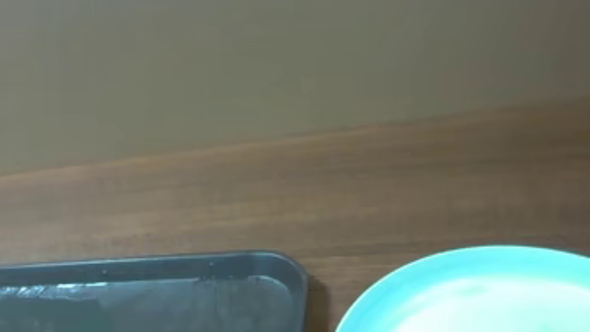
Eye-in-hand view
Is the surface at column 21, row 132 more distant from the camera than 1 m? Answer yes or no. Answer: No
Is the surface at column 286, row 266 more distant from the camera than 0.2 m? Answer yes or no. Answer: Yes
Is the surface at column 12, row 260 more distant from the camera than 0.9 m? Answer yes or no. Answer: No
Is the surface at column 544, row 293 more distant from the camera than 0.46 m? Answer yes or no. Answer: No
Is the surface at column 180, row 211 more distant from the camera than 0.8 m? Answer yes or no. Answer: No
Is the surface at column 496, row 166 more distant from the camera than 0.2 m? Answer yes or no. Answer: Yes
